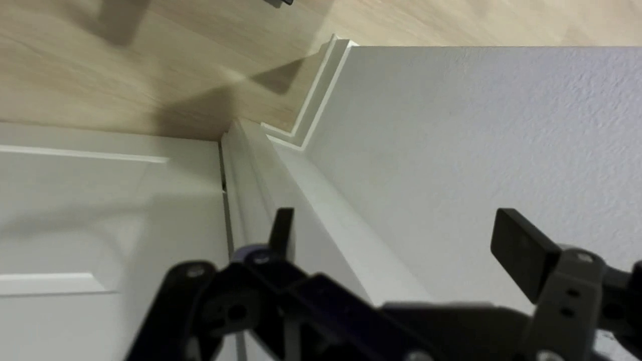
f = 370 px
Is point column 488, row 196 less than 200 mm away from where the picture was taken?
no

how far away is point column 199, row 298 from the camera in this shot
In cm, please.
Maybe 9.8 cm.

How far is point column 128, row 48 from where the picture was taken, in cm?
Roughly 111.2 cm from the viewpoint.

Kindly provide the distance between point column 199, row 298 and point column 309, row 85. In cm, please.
I get 127.5 cm.

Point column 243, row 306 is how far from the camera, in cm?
Close to 11.4 cm.

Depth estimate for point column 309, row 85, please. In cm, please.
Roughly 131.6 cm from the viewpoint.

